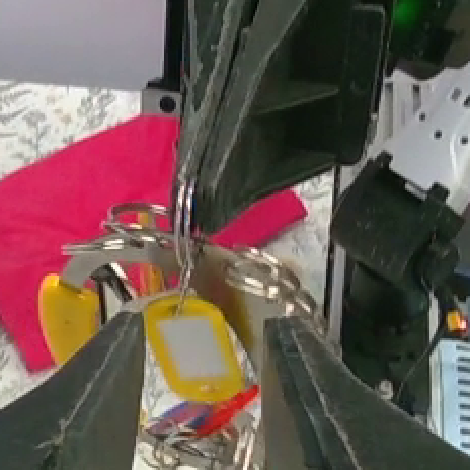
### Assuming the axes x right, y down, z forward, what is the location of the yellow key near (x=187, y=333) in m relative to the camera?
(-0.007, 0.024, 0.193)

